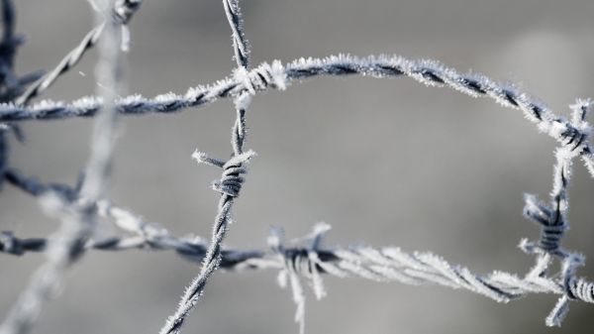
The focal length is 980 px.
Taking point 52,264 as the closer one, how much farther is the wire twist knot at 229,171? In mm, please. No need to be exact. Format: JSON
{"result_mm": 84}
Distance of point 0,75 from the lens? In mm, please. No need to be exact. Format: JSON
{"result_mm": 517}
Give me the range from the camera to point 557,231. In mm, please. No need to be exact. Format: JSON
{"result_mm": 452}
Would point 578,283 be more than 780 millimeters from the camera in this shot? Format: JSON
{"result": false}
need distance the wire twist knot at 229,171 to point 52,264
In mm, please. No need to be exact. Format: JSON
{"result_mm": 108}
